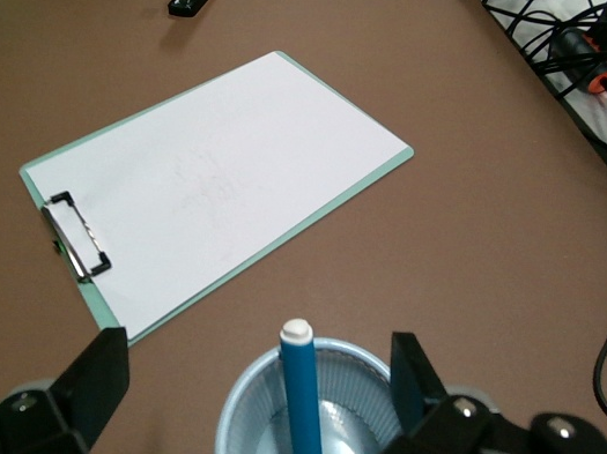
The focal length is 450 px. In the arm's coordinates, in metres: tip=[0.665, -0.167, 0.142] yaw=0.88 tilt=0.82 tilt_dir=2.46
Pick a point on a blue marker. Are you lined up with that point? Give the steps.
Blue marker: pixel (298, 391)
Where the gripper would land if it went straight down: (274, 400)
Offset right in the picture ≈ 0.012 m
Offset up in the picture ≈ -0.004 m
Picture right, in the arm's axes = (cos(yaw), sin(yaw)) = (cos(0.88), sin(0.88)) = (0.637, 0.771)
Picture up, in the arm's axes = (-sin(yaw), cos(yaw)) = (-0.771, 0.637)
Move = offset right · picture right + offset up · picture up = 0.012 · (0.637, 0.771) + (-0.004) · (-0.771, 0.637) = (0.011, 0.007) m
Goal = tip + move = (0.665, -0.167) + (0.011, 0.007) = (0.676, -0.160) m
Distance to move = √(0.011² + 0.007²) = 0.013 m
Lined up (within 0.02 m)? 0.013 < 0.02, so yes
